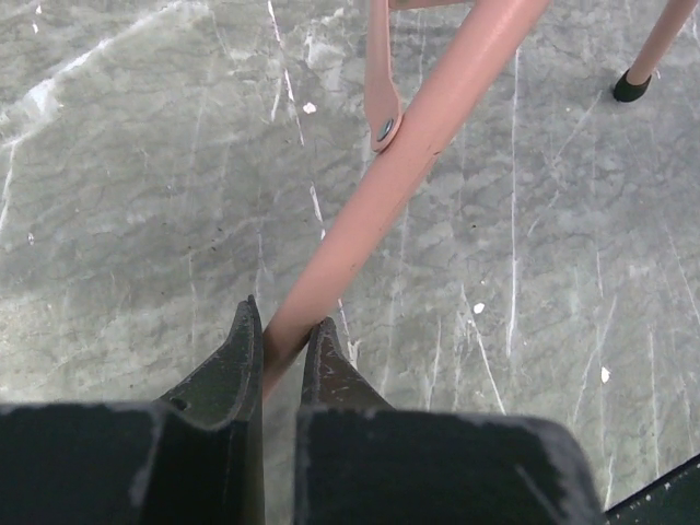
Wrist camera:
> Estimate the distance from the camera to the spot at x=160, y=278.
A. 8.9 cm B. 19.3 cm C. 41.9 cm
B. 19.3 cm
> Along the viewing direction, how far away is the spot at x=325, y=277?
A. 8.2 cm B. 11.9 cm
B. 11.9 cm
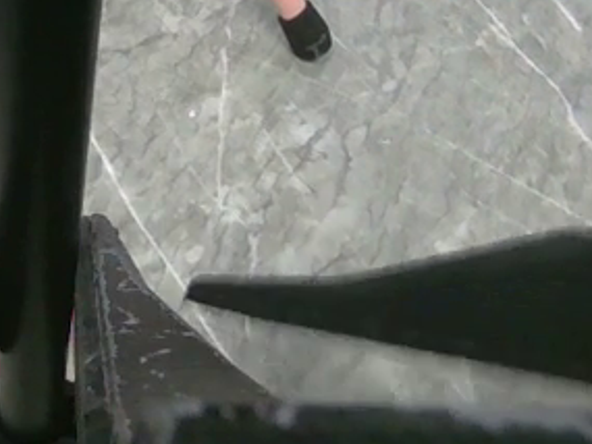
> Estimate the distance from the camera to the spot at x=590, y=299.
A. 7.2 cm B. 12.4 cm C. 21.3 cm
B. 12.4 cm
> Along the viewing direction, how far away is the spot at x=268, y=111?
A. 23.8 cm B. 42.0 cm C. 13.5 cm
B. 42.0 cm
